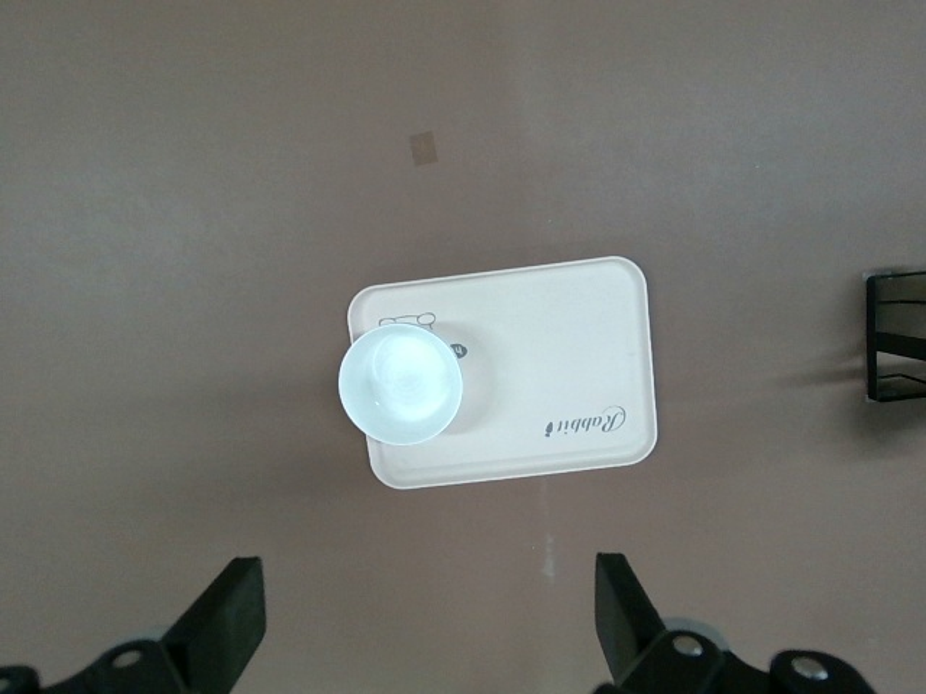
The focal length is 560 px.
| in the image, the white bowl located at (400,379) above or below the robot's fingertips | above |
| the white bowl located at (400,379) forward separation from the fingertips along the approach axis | 0.413 meters |
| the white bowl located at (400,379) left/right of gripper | left |
